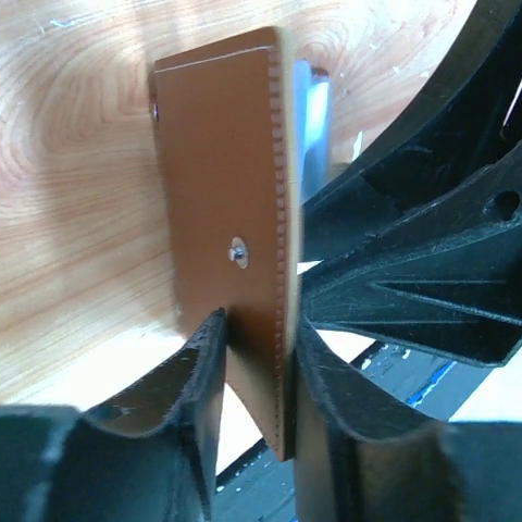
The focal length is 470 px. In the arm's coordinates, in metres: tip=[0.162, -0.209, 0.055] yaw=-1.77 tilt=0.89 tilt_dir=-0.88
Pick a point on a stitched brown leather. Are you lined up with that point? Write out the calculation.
Stitched brown leather: pixel (223, 84)
Where the gripper would land if lowered straight down: (193, 289)
Error right in the picture ≈ -0.017 m (as if seen from straight overhead; perspective puts the point's pixel right of the landing spot)
Error up in the picture ≈ 0.068 m
Picture right, in the arm's axes = (cos(yaw), sin(yaw)) = (cos(-1.77), sin(-1.77)) = (-0.198, -0.980)
Picture up, in the arm's axes = (-sin(yaw), cos(yaw)) = (0.980, -0.198)
Move = error right × picture right + error up × picture up = -0.017 × (-0.198, -0.980) + 0.068 × (0.980, -0.198) = (0.070, 0.003) m
Target = tip + move = (0.162, -0.209) + (0.070, 0.003) = (0.232, -0.206) m
Length of the move = √(0.070² + 0.003²) = 0.070 m
Lined up (within 0.02 m)? 0.070 ≥ 0.02, so no
